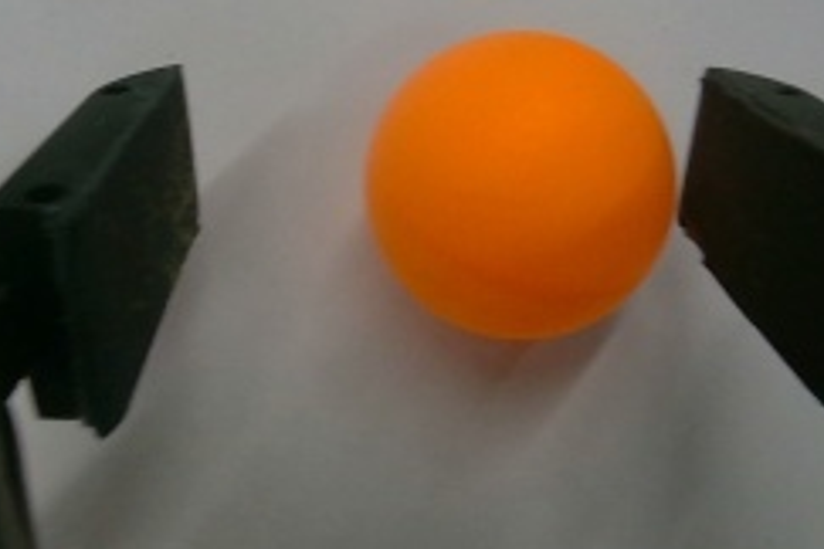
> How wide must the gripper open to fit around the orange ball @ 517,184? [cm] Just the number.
3.6
